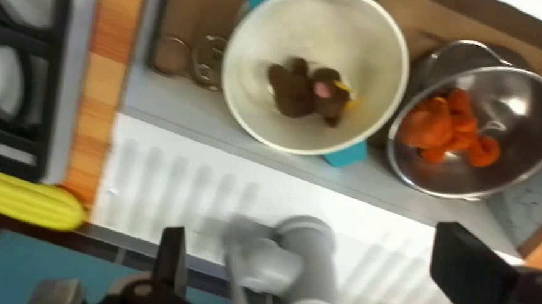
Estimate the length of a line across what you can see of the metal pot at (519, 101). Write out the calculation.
True span ≈ 12.0 cm
Opposite edges: (451, 198), (510, 51)
Apparent span = √((510 − 451)² + (198 − 51)²) = 158 px
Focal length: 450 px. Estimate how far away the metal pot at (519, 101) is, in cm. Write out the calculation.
Depth = focal length × true span ÷ apparent span = 450 × 12.0 ÷ 158 = 34.2 cm
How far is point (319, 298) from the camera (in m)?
0.29
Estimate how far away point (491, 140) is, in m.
0.37
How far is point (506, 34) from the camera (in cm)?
33.9
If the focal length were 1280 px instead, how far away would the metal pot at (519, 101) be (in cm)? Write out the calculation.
Depth = focal length × true span ÷ apparent span = 1280 × 12.0 ÷ 158 = 97.2 cm
